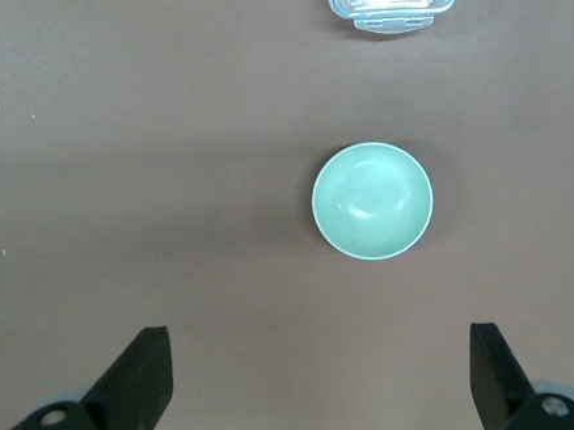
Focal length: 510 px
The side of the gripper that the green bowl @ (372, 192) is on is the right.
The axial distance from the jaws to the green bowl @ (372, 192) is seventeen inches.
